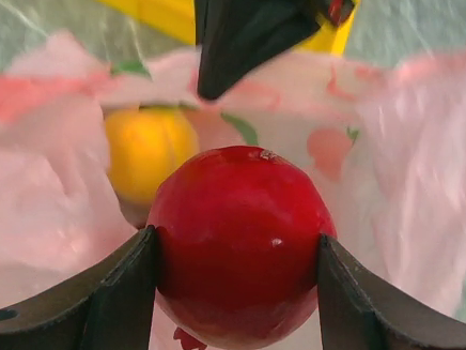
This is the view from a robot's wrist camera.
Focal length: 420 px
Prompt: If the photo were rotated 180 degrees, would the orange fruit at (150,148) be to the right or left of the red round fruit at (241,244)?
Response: right

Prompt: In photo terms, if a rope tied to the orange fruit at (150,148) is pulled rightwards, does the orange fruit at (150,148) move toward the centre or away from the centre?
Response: toward the centre

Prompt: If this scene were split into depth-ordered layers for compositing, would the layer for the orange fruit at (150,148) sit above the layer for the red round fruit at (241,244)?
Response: no

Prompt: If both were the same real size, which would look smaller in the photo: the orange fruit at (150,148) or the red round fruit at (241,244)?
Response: the orange fruit

